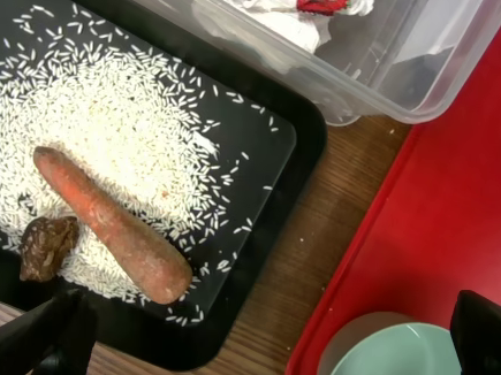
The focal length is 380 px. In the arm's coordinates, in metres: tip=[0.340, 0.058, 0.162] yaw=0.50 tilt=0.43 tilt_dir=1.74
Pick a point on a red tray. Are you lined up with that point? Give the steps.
Red tray: pixel (453, 236)
Where the gripper would land: (236, 214)
Gap right in the picture ≈ 0.168 m
Gap up in the picture ≈ -0.019 m
Picture right, in the arm's axes = (cos(yaw), sin(yaw)) = (cos(0.50), sin(0.50)) = (0.878, 0.479)
Picture up, in the arm's axes = (-sin(yaw), cos(yaw)) = (-0.479, 0.878)
Move = gap right · picture right + gap up · picture up = 0.168 · (0.878, 0.479) + (-0.019) · (-0.479, 0.878) = (0.157, 0.064) m
Goal = tip + move = (0.340, 0.058) + (0.157, 0.064) = (0.497, 0.122) m
Distance to move = √(0.157² + 0.064²) = 0.170 m
Lined up (within 0.02 m)? 0.170 ≥ 0.02, so no
